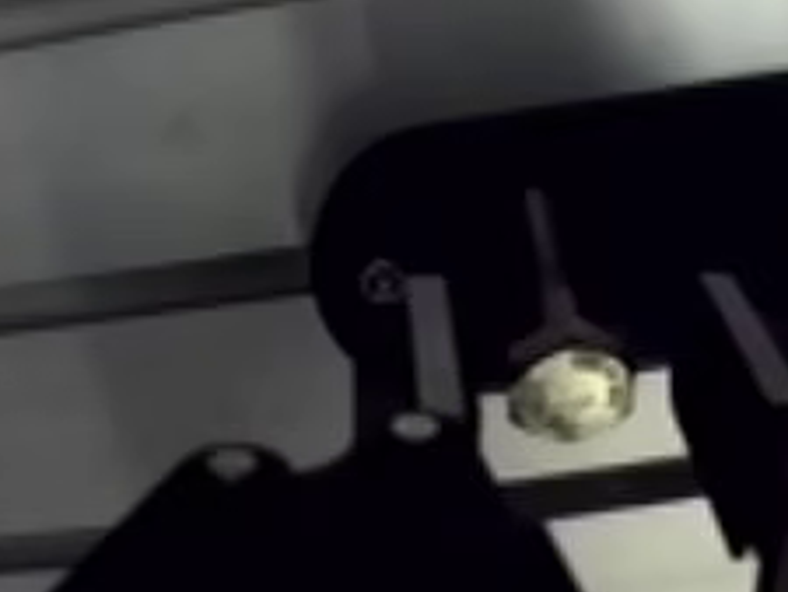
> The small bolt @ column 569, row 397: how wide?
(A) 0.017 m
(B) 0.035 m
A
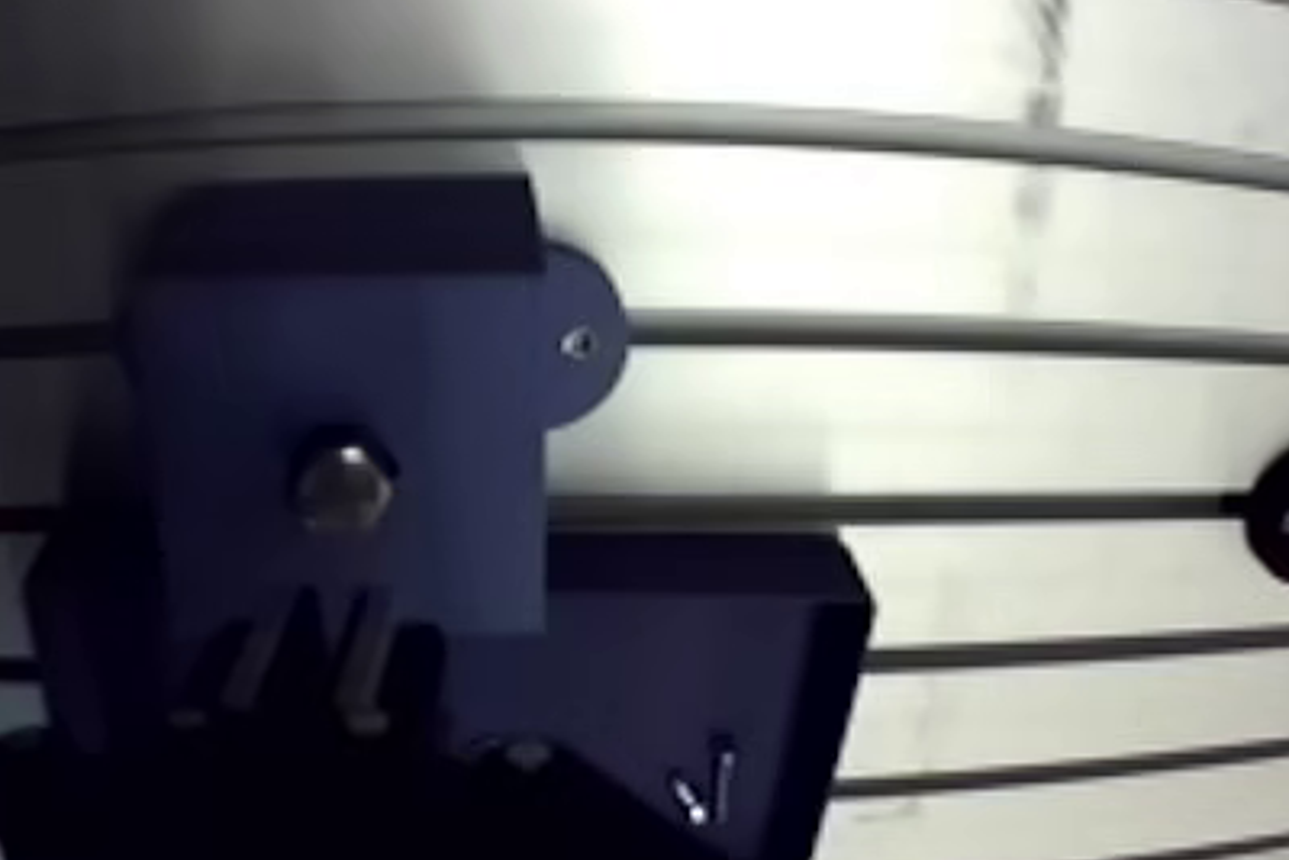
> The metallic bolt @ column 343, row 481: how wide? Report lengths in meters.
0.017 m.
